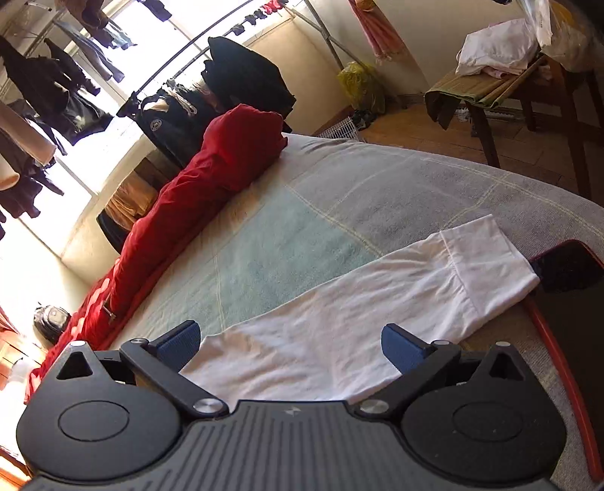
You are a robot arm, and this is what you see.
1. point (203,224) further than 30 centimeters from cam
Yep.
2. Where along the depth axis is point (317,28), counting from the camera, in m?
Point (317,28) lies at roughly 1.565 meters from the camera.
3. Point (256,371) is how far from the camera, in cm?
The distance between the lens and point (256,371) is 23.8 centimeters.
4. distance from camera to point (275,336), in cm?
From the viewpoint of this photo, point (275,336) is 25.2 centimeters away.
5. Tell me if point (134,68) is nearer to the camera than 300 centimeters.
Yep.
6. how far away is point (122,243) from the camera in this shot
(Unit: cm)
Point (122,243) lies at roughly 168.7 centimeters from the camera.
